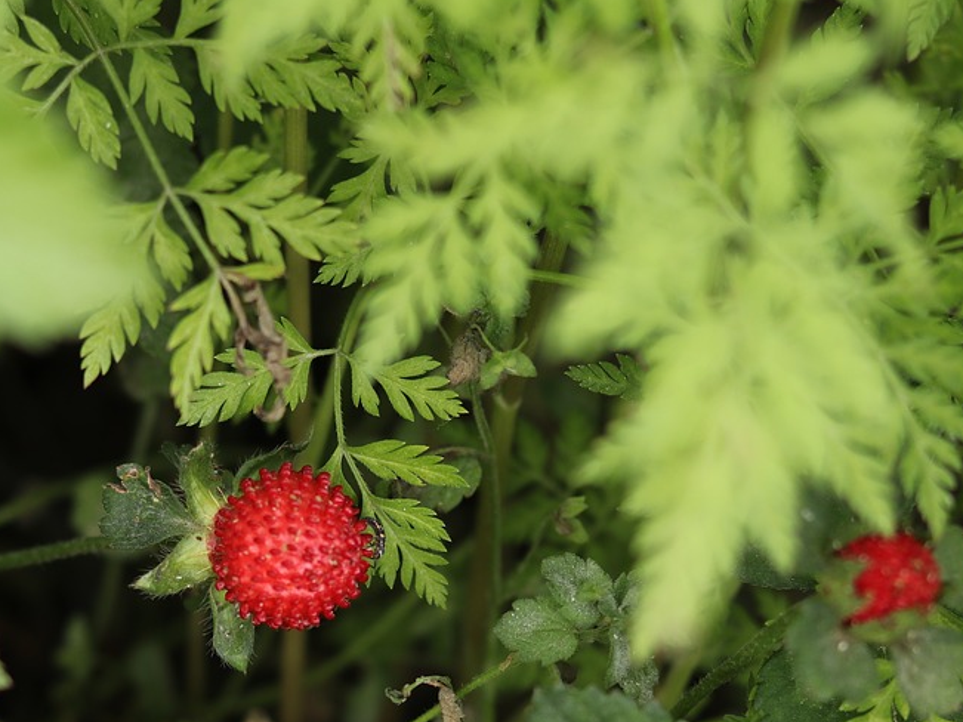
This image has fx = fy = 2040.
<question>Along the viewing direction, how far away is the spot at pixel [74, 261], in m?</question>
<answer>The camera is separated from the spot at pixel [74, 261] by 0.112 m.</answer>
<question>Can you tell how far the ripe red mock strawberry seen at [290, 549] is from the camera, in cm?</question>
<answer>Along the camera's viewing axis, the ripe red mock strawberry seen at [290, 549] is 15.2 cm out.</answer>
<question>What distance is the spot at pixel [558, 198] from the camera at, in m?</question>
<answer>The distance between the lens and the spot at pixel [558, 198] is 0.142 m.</answer>
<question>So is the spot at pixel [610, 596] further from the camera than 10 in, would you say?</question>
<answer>No</answer>
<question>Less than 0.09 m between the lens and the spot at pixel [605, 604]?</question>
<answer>No</answer>
